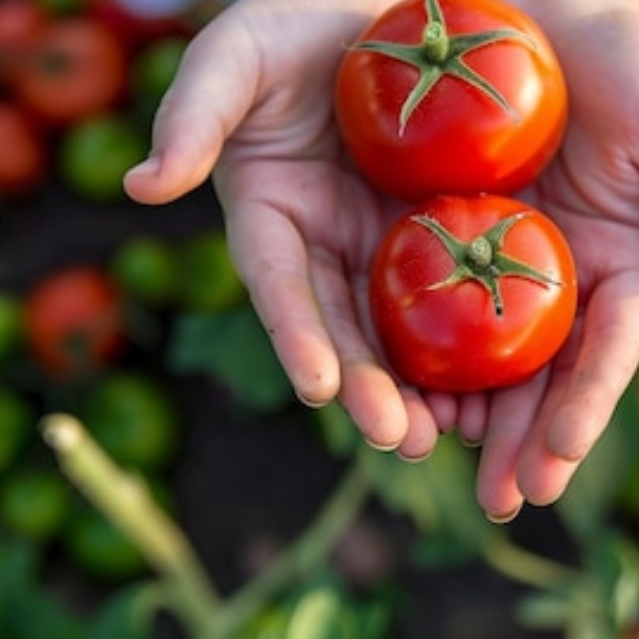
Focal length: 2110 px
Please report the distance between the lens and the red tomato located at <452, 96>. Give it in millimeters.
The distance between the lens and the red tomato located at <452, 96> is 686 mm.

